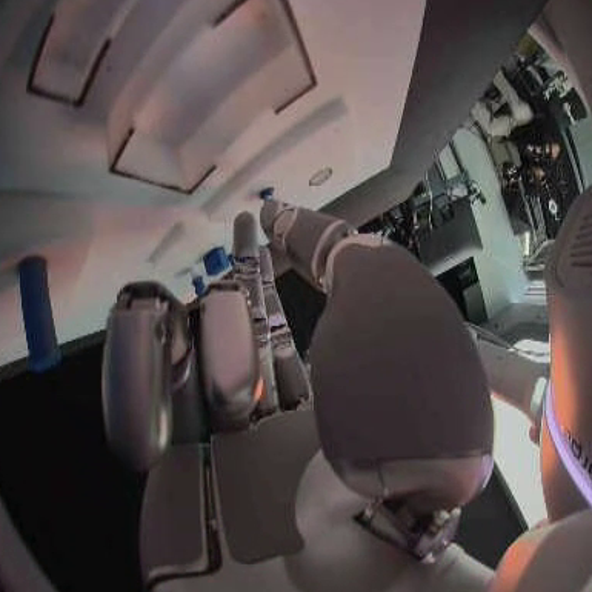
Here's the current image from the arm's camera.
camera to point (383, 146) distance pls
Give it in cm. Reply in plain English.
Along the camera's viewing axis, point (383, 146) is 17.2 centimeters out.
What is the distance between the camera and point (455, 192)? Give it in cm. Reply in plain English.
Point (455, 192) appears at a camera distance of 114.1 centimeters.
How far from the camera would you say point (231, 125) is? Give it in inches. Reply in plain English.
From the lens, point (231, 125) is about 2.6 inches away.
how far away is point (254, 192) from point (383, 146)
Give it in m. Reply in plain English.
The actual distance between point (383, 146) and point (254, 192) is close to 0.133 meters.
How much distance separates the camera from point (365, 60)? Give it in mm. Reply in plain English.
Seen from the camera, point (365, 60) lies at a depth of 69 millimeters.
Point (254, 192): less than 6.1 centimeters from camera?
No
